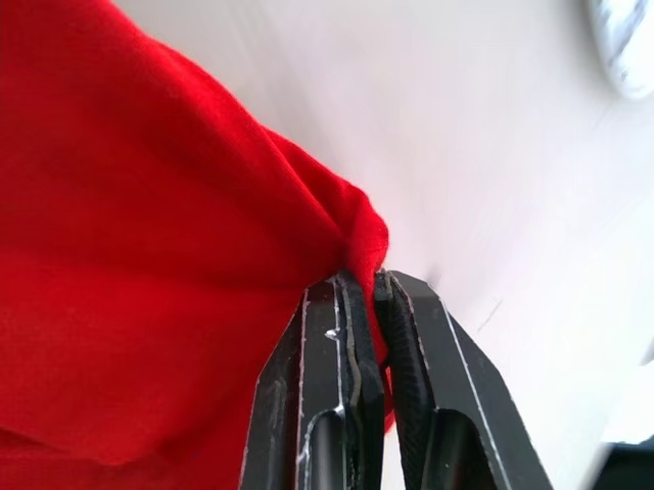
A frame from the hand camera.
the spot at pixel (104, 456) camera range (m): 0.087
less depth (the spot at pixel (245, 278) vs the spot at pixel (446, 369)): spot at pixel (446, 369)
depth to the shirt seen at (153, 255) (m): 0.088
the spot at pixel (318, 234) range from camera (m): 0.094
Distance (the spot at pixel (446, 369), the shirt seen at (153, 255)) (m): 0.065
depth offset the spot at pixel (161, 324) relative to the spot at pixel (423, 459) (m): 0.030
